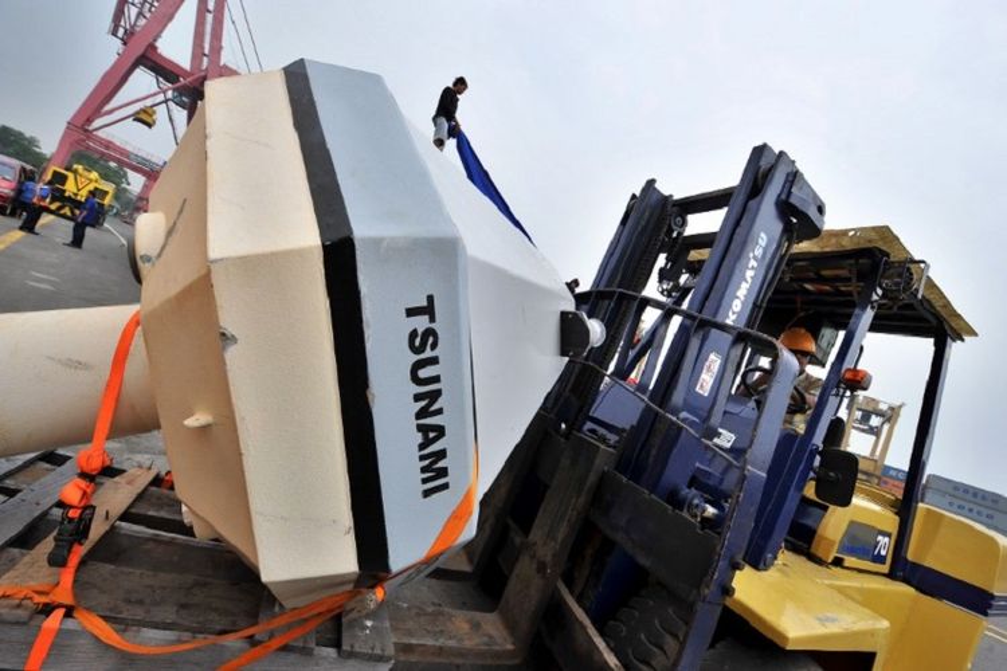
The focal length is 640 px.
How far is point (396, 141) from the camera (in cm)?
182.2
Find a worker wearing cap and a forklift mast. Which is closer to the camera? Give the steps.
Worker wearing cap: pixel (803, 380), depth ≈ 432.0 cm
Forklift mast: pixel (692, 375), depth ≈ 290.9 cm
Comparison: 290.9 < 432.0
Answer: forklift mast
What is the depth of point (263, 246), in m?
1.564
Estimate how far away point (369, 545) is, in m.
1.692
